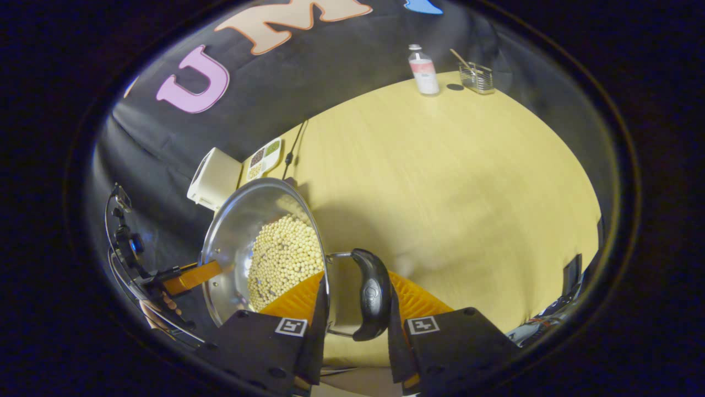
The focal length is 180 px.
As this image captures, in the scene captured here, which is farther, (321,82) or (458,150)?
(321,82)

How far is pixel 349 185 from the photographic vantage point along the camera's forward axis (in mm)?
221

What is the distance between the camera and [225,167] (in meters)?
0.384

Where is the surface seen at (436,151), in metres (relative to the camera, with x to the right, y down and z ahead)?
(0.101, -0.070, 0.189)

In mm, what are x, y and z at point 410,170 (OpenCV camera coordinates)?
(65, -42, 193)

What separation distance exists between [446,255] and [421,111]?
23.9 cm

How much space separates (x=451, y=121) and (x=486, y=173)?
10.9 centimetres

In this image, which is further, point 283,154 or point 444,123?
point 283,154

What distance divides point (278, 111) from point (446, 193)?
20.10 inches

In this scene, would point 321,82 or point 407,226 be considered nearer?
point 407,226

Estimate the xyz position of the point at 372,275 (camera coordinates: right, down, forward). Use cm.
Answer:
(1.2, 5.1, 10.1)

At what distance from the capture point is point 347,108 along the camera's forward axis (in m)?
0.322

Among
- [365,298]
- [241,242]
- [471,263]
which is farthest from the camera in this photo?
[241,242]

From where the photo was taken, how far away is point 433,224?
0.512 ft

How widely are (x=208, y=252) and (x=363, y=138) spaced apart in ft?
1.119

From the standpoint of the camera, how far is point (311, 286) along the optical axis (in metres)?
0.111

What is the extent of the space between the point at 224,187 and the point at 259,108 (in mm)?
290

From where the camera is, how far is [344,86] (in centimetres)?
36.4

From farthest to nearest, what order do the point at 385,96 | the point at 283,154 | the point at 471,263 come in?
the point at 283,154, the point at 385,96, the point at 471,263

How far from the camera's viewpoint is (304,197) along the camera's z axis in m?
0.247

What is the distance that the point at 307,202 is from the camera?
23.9cm

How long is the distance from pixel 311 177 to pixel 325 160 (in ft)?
0.122

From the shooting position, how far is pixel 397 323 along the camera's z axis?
6.6cm
